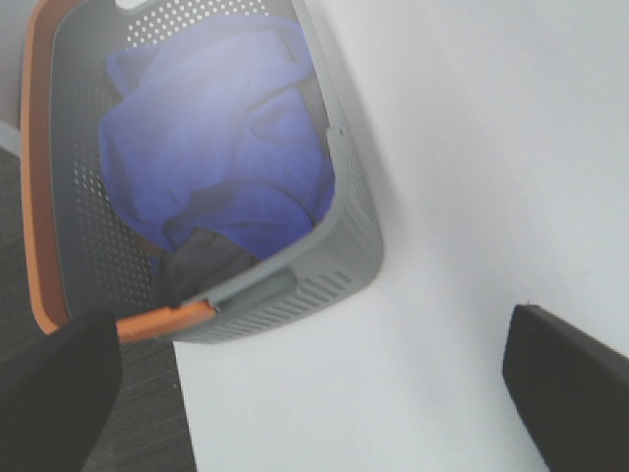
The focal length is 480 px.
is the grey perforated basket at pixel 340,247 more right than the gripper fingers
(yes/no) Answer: Yes
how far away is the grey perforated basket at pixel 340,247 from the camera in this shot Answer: 35.6 cm or so.
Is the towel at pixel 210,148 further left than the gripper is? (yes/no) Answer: Yes
